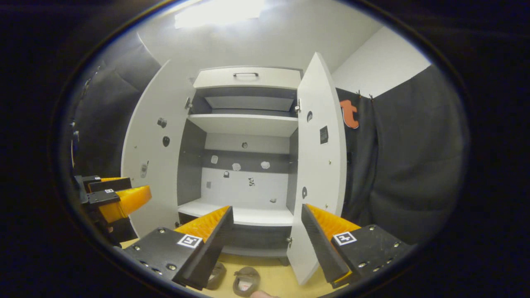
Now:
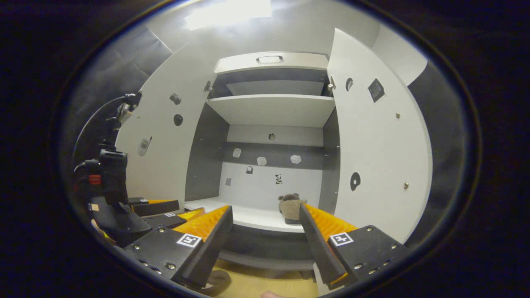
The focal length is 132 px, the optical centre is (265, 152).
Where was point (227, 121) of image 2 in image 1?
[204, 130]
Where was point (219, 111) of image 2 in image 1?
[198, 124]
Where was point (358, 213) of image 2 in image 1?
hidden
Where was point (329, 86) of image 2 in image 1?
[296, 108]
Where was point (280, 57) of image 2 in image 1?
[256, 74]
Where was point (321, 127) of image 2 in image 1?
[288, 137]
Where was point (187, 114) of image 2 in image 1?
[172, 134]
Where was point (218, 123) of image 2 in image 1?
[197, 133]
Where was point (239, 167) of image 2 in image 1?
[217, 171]
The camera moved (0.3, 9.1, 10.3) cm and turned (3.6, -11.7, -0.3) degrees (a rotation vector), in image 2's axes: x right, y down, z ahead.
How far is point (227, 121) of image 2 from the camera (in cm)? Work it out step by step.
In image 1: (204, 130)
Lens distortion: too large to triangulate
Depth by eye ≈ 66.6 cm
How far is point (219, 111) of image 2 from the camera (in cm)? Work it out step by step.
In image 1: (198, 124)
Lens distortion: too large to triangulate
Depth by eye ≈ 55.6 cm
